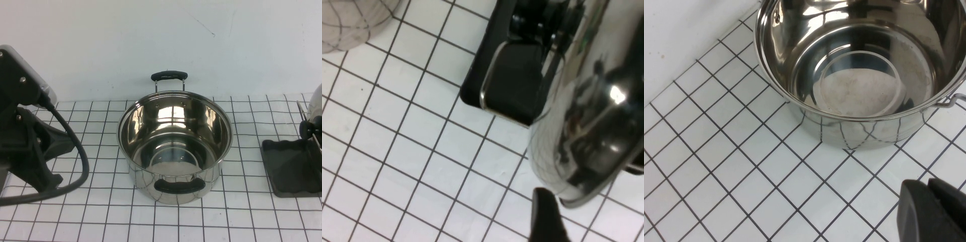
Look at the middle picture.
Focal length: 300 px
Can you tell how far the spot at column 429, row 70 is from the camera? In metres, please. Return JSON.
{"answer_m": 0.360}
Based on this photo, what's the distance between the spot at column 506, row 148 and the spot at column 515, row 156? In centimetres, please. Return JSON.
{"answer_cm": 1.3}
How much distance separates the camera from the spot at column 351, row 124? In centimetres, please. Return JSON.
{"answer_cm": 37.7}
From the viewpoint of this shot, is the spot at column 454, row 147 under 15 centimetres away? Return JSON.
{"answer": false}
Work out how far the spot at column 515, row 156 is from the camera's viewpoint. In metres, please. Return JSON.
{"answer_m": 0.347}
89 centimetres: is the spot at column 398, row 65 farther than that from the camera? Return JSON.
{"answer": false}
